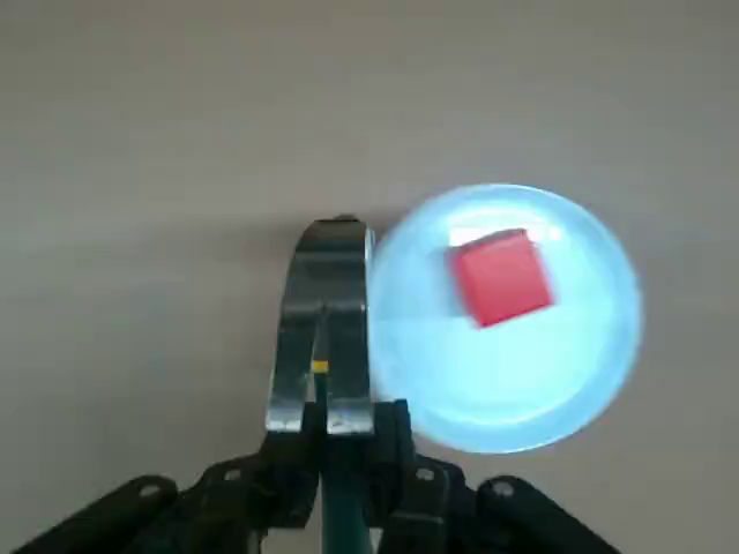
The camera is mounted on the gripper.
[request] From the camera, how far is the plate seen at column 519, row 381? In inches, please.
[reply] About 12.4 inches from the camera.
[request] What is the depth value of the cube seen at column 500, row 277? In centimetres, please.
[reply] About 26.6 centimetres from the camera.
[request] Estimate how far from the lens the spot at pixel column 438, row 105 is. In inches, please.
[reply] 11.8 inches.
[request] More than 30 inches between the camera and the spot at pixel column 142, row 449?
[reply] nope
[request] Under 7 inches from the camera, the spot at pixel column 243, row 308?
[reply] nope
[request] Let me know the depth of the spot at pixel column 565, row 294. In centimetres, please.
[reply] 30.6 centimetres or so.
